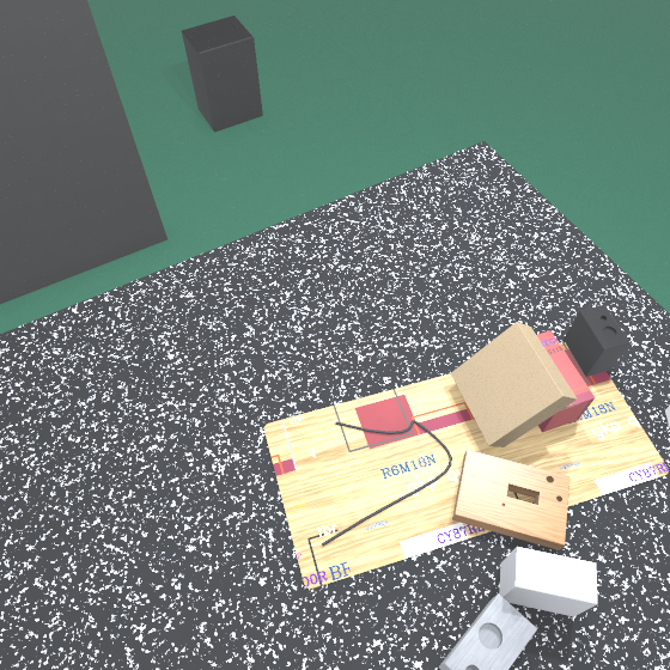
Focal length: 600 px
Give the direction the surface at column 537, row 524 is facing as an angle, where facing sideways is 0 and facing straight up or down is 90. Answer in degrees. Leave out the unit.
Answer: 90
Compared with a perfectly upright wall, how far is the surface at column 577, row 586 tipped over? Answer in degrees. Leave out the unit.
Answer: 90
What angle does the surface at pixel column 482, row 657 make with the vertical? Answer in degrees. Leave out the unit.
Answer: 90
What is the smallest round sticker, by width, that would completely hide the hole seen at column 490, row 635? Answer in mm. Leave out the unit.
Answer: 23
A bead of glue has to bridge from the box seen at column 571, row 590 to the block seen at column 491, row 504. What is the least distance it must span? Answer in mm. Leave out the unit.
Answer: 27
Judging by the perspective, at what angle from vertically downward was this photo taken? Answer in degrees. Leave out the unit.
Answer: 34
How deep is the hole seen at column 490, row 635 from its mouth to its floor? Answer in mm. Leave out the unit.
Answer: 8
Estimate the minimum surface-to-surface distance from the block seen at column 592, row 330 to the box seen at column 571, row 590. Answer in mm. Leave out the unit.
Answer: 260
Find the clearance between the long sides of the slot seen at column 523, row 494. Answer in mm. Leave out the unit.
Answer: 16
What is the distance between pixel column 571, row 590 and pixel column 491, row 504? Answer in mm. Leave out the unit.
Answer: 123
